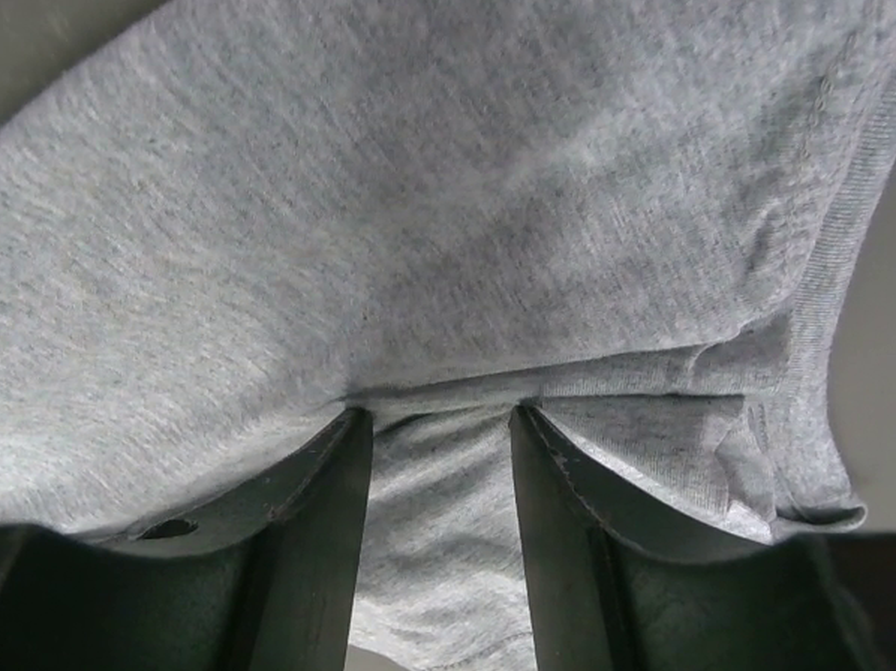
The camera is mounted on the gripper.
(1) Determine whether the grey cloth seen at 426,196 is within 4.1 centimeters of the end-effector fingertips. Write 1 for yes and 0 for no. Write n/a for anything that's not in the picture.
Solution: 0
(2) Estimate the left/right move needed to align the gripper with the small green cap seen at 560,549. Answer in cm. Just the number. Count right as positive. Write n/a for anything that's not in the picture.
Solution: n/a
